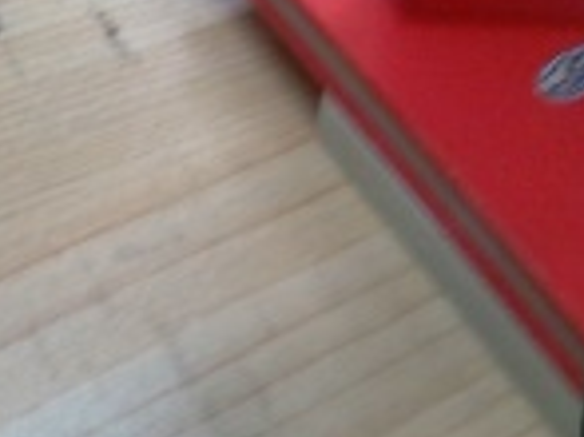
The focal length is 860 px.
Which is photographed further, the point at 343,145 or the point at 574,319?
the point at 343,145

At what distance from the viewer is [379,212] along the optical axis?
0.526ft

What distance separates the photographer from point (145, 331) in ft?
0.46

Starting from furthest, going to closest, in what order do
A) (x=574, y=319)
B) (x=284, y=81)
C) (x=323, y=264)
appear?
(x=284, y=81)
(x=323, y=264)
(x=574, y=319)

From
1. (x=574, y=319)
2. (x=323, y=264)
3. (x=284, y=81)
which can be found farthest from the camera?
(x=284, y=81)

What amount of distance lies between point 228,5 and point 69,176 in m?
0.05

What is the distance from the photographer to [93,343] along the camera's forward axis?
0.14m

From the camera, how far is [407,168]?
0.491 feet

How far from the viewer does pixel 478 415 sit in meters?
0.14

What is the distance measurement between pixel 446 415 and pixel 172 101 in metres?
0.07

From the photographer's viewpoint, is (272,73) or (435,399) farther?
(272,73)

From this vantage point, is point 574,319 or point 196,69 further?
point 196,69

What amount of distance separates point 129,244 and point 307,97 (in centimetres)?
4.9

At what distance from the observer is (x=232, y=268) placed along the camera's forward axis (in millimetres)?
149

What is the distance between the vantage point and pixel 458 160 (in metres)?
0.14

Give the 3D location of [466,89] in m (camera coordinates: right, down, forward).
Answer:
(0.027, -0.021, 0.150)

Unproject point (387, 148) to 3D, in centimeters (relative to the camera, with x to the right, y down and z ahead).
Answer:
(1.5, -1.2, 15.2)

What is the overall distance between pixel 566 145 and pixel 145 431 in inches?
3.13

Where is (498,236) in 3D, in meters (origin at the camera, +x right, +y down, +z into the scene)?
(0.030, 0.003, 0.138)

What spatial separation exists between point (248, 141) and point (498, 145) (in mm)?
44

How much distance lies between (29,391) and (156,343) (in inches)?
0.86

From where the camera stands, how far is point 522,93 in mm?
151

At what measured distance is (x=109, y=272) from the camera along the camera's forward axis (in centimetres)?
14.3
